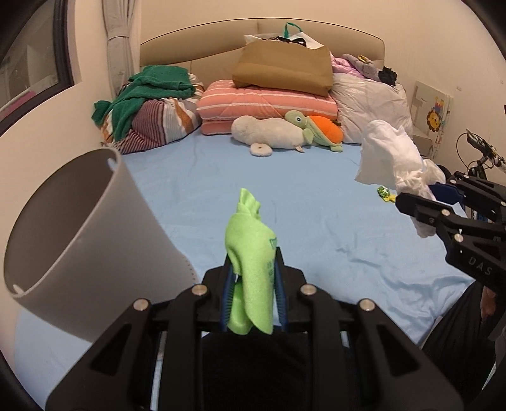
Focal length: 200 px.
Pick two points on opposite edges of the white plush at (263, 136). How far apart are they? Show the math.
Physical span ~ 28.1 cm
Endpoints: (231, 134), (305, 139)
Span in pixels = sqrt((305 - 231)**2 + (139 - 134)**2) = 74 px
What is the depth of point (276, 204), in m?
0.503
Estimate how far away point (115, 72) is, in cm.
72.7
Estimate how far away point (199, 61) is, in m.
0.968
